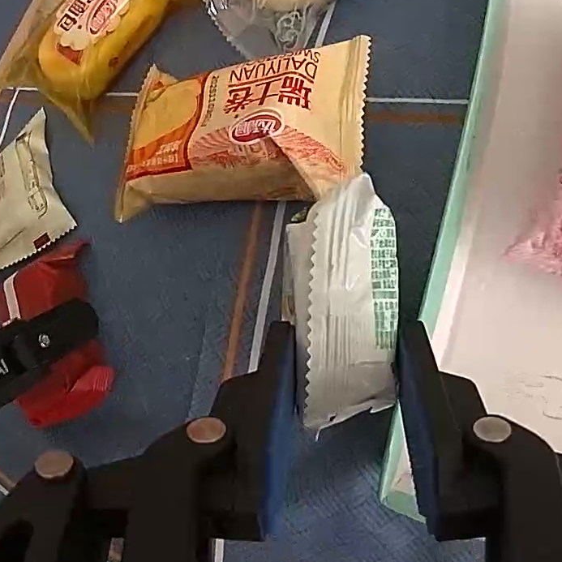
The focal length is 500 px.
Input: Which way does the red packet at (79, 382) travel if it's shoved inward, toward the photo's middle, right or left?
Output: right
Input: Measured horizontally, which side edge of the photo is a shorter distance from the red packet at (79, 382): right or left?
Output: left
